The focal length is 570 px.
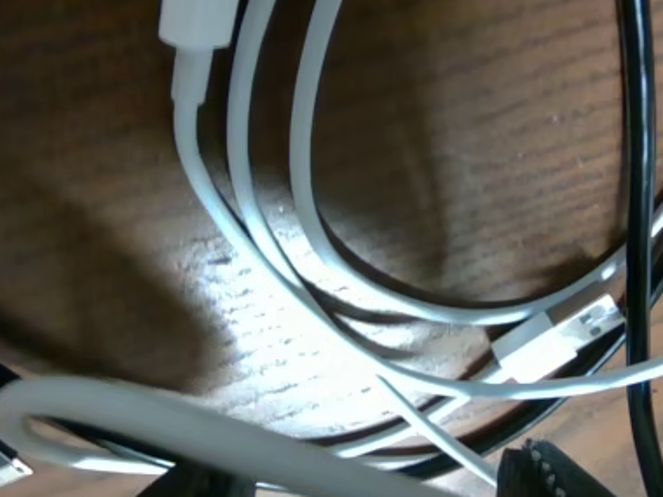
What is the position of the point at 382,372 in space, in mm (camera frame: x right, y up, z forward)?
(10, -24, 107)

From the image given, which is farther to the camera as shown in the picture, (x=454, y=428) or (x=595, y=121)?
(x=454, y=428)

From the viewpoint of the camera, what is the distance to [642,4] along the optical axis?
8.4 cm

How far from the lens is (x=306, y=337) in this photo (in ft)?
0.341

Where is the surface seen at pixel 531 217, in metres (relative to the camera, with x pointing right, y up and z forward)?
(0.037, 0.006, 0.102)

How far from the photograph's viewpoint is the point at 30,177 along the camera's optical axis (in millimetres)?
81

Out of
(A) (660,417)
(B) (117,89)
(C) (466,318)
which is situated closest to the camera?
(B) (117,89)

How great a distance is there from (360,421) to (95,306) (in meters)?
0.057

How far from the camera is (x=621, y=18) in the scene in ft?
0.284

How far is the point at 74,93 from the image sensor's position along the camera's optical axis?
0.077 m

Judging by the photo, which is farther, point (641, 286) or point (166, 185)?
point (641, 286)

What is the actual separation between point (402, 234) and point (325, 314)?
0.019 meters

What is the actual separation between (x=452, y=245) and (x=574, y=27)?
4.0 cm

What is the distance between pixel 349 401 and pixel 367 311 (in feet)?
0.074

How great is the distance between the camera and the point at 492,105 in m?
0.090

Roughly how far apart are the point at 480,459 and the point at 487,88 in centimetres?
8.1

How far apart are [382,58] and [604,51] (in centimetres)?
3.7

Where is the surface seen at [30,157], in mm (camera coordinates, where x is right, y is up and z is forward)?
(-40, 12, 79)

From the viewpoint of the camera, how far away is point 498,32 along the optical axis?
0.276 ft

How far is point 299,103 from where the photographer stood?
8.3cm

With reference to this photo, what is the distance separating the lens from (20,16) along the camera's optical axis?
71 millimetres

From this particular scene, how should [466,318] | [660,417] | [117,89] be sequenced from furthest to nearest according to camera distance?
1. [660,417]
2. [466,318]
3. [117,89]

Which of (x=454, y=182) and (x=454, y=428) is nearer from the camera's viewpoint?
(x=454, y=182)
